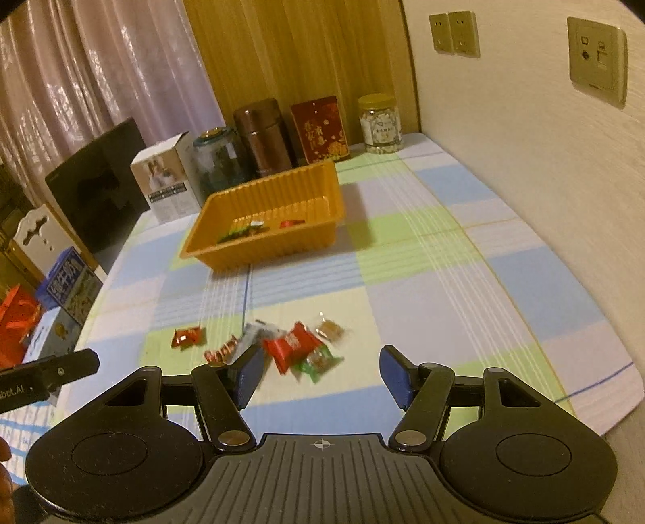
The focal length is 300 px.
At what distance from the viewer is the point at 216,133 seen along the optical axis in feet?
2.019

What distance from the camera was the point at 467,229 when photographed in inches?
17.06

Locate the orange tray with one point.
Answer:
(262, 252)

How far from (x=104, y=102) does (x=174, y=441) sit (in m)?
1.875

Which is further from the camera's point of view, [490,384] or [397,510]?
[490,384]

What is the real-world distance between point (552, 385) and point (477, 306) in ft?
0.451

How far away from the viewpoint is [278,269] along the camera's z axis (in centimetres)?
47.2

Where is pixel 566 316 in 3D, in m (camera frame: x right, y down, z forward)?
(0.303, 0.046, 0.281)

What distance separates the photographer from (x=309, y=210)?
571 mm

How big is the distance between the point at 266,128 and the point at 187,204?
26.5 cm

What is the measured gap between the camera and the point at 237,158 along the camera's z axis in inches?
25.93

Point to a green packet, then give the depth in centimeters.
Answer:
(319, 363), 32.0 centimeters

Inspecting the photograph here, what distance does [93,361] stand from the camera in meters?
0.165

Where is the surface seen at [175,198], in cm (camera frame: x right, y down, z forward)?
(-35.9, -19.7, 65.9)

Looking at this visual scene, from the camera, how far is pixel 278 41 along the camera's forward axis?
1.792ft

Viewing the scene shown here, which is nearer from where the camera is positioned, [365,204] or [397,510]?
[397,510]

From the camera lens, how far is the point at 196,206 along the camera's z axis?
681 mm

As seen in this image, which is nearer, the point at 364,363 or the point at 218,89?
the point at 364,363

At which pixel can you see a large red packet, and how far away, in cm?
(292,347), 32.5 cm

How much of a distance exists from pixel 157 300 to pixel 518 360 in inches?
22.01
